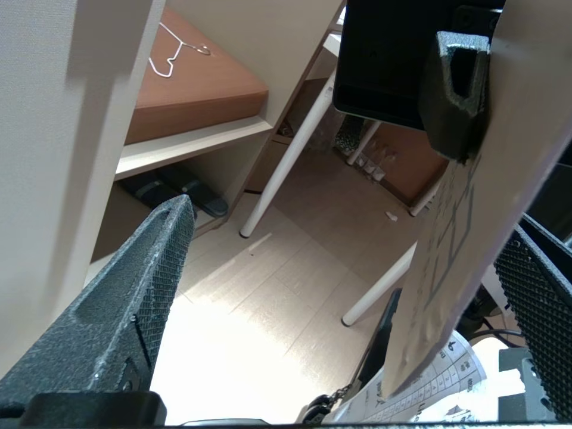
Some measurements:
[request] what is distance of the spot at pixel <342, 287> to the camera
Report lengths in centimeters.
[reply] 146.7 centimeters.
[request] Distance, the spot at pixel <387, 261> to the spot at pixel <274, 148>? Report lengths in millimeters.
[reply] 760 millimeters.
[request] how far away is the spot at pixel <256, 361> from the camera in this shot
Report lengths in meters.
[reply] 1.079 meters.
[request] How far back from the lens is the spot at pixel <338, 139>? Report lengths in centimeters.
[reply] 213.1 centimeters.
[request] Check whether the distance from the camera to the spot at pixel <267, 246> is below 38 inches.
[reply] No.
